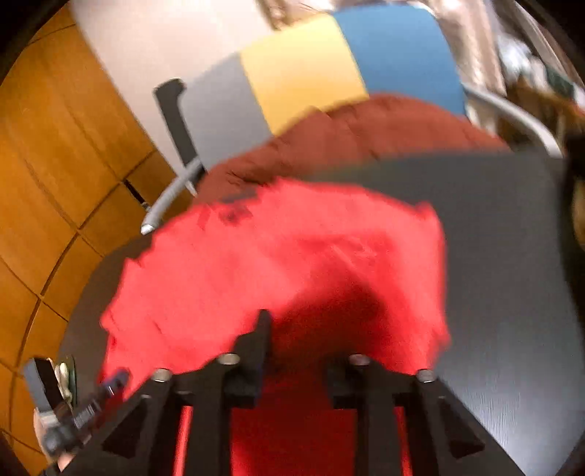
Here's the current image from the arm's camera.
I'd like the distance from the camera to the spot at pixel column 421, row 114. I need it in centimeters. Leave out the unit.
31.5
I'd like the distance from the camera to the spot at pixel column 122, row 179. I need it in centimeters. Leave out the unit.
96.0
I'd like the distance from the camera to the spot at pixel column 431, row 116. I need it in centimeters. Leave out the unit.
30.4
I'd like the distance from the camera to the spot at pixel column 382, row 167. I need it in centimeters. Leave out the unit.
26.8
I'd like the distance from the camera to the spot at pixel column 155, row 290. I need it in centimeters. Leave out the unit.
24.4
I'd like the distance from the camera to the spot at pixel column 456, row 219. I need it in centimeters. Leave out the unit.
17.1
